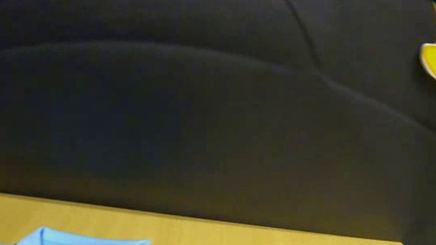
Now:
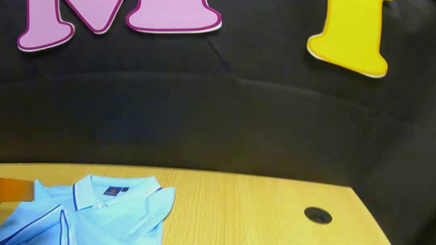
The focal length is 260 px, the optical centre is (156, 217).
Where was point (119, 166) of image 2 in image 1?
[90, 207]
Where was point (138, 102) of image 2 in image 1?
[128, 104]
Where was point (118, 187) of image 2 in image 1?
out of view
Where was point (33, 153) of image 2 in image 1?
out of view
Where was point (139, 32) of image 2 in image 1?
out of view
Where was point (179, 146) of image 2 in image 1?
[193, 185]
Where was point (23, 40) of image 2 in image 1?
out of view
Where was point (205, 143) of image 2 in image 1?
[239, 185]
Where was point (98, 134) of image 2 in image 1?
[53, 157]
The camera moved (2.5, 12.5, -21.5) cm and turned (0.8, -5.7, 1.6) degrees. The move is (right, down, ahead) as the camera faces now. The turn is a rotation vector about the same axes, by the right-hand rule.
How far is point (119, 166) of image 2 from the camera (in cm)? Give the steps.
In image 1: (90, 207)
Lens distortion: too large to triangulate
Depth by eye ≈ 58.1 cm
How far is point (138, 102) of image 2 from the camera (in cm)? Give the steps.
In image 1: (128, 104)
Lens distortion: too large to triangulate
Depth by eye ≈ 43.4 cm
